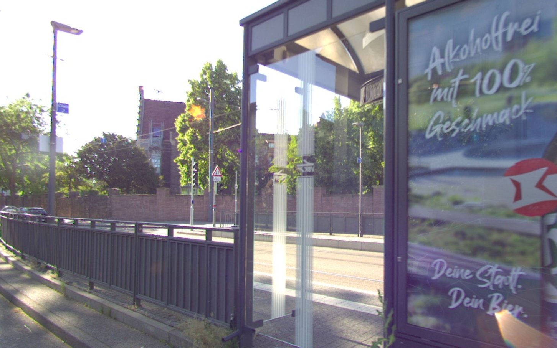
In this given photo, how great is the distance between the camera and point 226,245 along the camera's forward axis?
15.1m

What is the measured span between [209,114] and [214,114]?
463mm

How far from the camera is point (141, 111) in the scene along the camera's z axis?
6304 cm

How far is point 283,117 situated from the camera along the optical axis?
3.49m

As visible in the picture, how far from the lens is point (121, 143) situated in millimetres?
48164

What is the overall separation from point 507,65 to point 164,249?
44.5 feet

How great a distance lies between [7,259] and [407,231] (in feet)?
39.4

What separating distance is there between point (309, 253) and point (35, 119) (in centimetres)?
3828

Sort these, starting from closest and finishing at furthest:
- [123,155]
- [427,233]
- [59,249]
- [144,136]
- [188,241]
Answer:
[59,249] → [427,233] → [188,241] → [123,155] → [144,136]

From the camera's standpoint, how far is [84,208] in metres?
37.7

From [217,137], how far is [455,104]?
36.5 metres

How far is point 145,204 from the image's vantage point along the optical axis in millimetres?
32525

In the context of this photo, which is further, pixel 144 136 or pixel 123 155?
pixel 144 136

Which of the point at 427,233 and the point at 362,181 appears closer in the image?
the point at 427,233

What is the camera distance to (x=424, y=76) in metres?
2.12

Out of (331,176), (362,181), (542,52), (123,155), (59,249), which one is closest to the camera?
(542,52)

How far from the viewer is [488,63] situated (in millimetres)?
1914

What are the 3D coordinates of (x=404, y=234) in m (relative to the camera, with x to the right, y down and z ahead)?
(4.79, 2.23, 14.12)

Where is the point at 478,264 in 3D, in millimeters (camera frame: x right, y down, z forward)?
(5316, 2336, 9698)

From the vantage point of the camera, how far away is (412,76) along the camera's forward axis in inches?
83.6

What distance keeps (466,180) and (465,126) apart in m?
0.28

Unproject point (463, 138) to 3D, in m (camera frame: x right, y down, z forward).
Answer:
(0.98, -0.18, 1.97)
